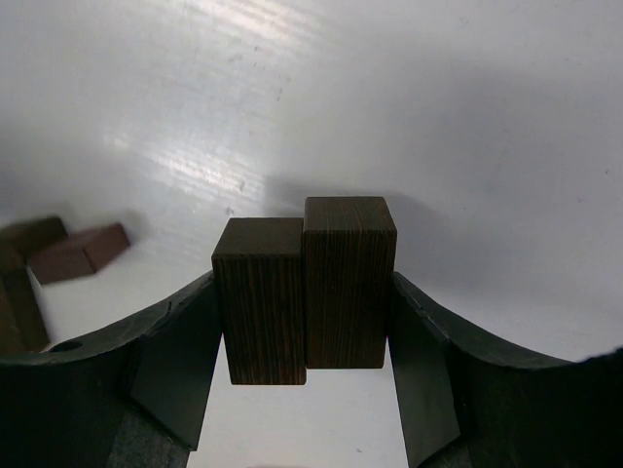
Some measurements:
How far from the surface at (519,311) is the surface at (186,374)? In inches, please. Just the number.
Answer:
6.3
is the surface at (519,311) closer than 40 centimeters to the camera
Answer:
Yep.
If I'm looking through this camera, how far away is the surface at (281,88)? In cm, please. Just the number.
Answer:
15.6
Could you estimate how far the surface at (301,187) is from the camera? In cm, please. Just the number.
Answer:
17.1
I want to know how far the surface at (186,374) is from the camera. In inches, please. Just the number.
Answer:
4.1
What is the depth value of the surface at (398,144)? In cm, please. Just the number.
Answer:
16.2
